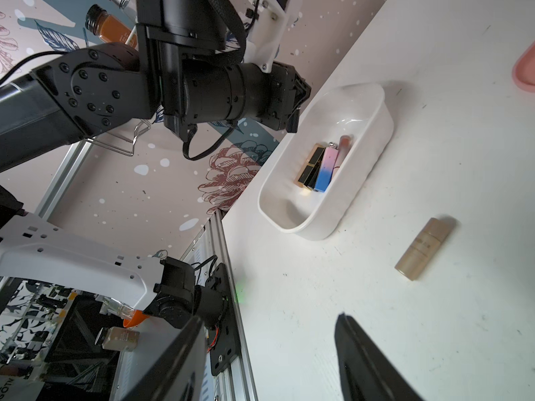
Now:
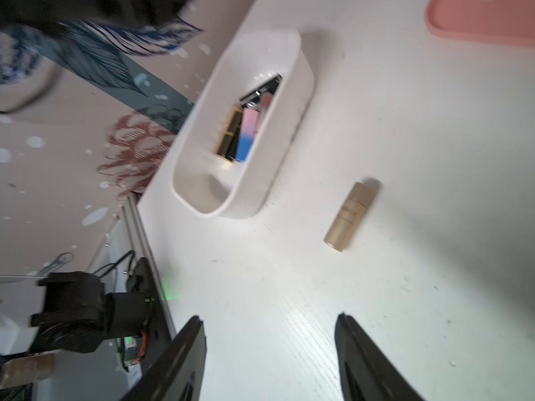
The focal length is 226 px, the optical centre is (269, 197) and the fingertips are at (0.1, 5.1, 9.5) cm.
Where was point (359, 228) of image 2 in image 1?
[433, 261]
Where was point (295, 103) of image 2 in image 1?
[374, 145]
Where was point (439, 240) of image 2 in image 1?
[524, 284]
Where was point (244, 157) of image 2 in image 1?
[323, 187]
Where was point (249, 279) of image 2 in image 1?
[316, 295]
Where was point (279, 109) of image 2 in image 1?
[359, 149]
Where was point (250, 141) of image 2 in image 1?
[329, 174]
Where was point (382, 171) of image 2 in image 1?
[459, 210]
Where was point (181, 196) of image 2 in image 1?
[265, 214]
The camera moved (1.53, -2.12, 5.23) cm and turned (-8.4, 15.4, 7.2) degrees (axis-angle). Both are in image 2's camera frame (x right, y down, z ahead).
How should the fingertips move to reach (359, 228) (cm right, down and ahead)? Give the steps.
Same point in image 1: (433, 261)
Lens distortion: small, but non-square pixels can throw off triangulation
Depth ≈ 22.2 cm
Right of the camera ≈ 8.8 cm
Down from the camera ≈ 2.8 cm
Offset = (right, down, depth) − fingertips = (8.8, 2.8, 22.2) − (0.1, 5.1, 9.5) = (8.7, -2.3, 12.7) cm
If I closed now, would that point be between the fingertips? no
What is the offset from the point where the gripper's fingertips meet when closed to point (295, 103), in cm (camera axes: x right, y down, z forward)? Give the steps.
Same point in image 1: (374, 145)
Lens distortion: small
With the camera's turn undone = (374, 145) rotated by (8.4, -15.4, -7.2) degrees = (301, 105)
Disparity in x = 301 − 295 = 6 px, too small to triangulate
Depth ≈ 27.8 cm
Right of the camera ≈ 3.2 cm
Down from the camera ≈ -10.8 cm
Offset = (right, down, depth) − fingertips = (3.2, -10.8, 27.8) − (0.1, 5.1, 9.5) = (3.1, -15.9, 18.3) cm
If I closed now, would that point be between the fingertips? no
